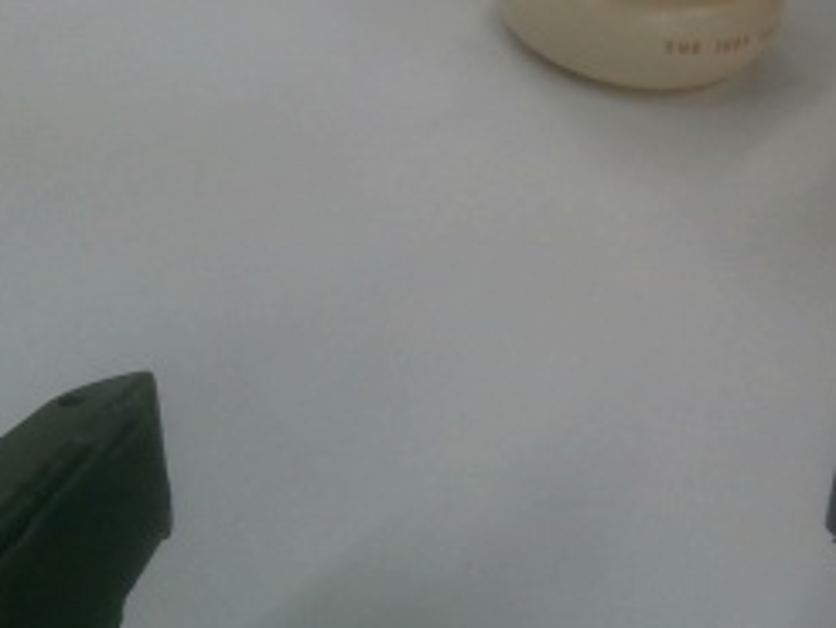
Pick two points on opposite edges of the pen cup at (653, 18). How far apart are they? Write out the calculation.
Real span ≈ 9.2 cm
Edge pixels: (503, 18), (779, 18)
Span in the image = 779 − 503 = 276 px
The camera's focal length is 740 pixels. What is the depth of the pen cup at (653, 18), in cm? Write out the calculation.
Depth = focal length × real span / span in the image = 740 × 9.2 / 276 = 24.7 cm
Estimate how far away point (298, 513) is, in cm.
14.7
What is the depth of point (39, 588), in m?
0.064
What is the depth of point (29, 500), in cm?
6.4
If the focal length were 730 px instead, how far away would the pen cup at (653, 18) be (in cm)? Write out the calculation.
Depth = focal length × real span / span in the image = 730 × 9.2 / 276 = 24.3 cm
